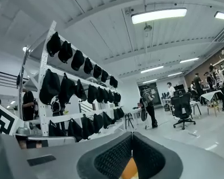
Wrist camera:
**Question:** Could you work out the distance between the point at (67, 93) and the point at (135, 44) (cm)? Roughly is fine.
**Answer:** 272 cm or so.

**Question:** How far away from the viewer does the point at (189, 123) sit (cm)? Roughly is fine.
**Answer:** Maybe 181 cm.

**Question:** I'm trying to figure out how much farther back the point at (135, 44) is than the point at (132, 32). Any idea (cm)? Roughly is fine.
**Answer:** 51 cm.

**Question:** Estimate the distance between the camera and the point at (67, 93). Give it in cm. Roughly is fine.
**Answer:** It's roughly 80 cm from the lens.

